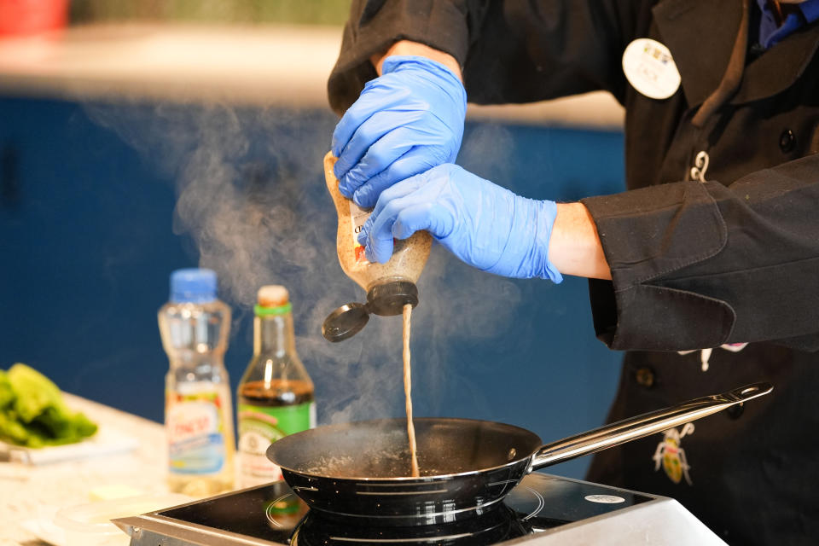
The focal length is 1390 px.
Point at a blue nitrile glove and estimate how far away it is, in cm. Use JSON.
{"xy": [466, 222], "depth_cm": 113.6}
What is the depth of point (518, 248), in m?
1.145
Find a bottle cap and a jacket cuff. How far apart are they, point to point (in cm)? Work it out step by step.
Bottle cap: pixel (374, 304), depth ≈ 113.2 cm
Jacket cuff: pixel (652, 257), depth ≈ 110.1 cm
Difference in the image plane ≈ 22.4 cm
Depth difference = 113.2 - 110.1 = 3.1 cm
Straight-line distance = sqrt(difference in the image plane^2 + depth difference^2) = sqrt(22.4^2 + 3.1^2) = 22.6 cm
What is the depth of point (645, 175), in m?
1.467
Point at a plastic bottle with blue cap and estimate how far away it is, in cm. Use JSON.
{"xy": [198, 385], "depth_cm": 144.9}
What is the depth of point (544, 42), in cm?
148.9
